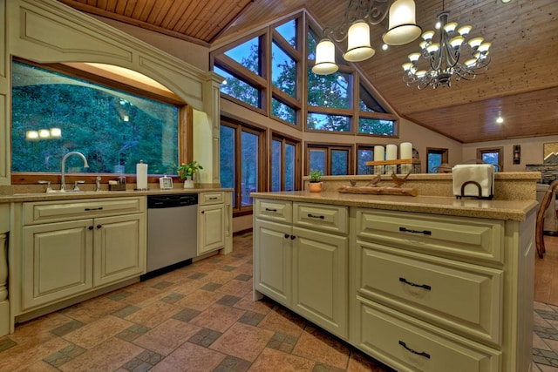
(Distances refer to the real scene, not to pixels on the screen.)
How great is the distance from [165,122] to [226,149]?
47.5 inches

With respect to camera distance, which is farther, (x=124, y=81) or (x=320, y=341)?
(x=124, y=81)

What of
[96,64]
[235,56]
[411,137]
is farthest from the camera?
[411,137]

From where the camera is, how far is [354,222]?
1398mm

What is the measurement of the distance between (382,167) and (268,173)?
321 cm

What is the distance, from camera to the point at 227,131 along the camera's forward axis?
14.5 feet

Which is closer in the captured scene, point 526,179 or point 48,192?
point 526,179

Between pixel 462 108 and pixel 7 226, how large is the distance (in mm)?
8732

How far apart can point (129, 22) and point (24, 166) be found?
186cm

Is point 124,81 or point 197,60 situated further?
point 197,60

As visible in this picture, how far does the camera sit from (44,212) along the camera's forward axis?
1805mm

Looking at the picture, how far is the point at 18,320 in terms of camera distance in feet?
5.71

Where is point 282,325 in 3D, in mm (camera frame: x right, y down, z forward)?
(22, 985, 1772)

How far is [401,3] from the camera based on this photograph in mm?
1641

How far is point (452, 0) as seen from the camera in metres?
4.62

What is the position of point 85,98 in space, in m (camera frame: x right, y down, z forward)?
(-1.98, -0.89, 2.57)

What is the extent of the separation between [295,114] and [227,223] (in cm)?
411

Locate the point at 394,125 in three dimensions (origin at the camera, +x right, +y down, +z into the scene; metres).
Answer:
(3.59, -1.87, 7.81)

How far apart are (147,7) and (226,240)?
2.86m

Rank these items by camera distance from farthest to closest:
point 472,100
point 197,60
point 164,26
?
point 472,100, point 197,60, point 164,26

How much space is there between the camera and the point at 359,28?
73.6 inches

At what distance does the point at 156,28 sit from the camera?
3025 millimetres

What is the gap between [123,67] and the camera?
2.54 metres
